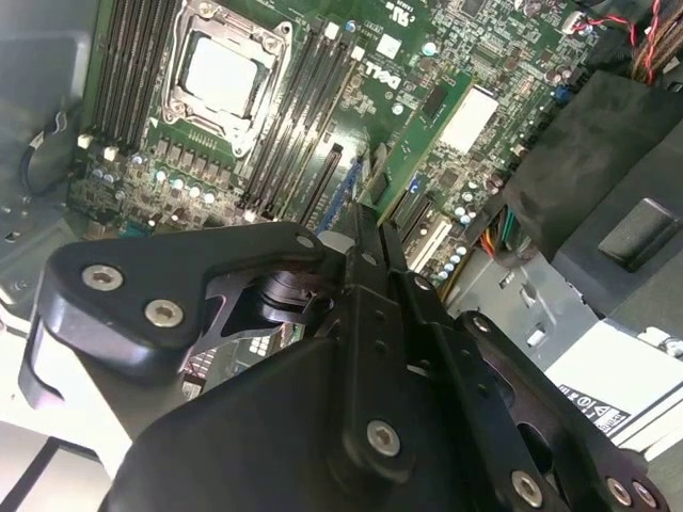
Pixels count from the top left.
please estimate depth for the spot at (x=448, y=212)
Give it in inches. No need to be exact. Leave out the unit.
13

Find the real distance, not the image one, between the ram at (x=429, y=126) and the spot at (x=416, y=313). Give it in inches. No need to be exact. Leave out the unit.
3

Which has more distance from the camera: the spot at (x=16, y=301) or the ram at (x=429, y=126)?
spot at (x=16, y=301)

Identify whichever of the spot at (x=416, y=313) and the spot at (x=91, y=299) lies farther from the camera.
spot at (x=416, y=313)

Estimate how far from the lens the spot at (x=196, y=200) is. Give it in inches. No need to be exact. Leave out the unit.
14

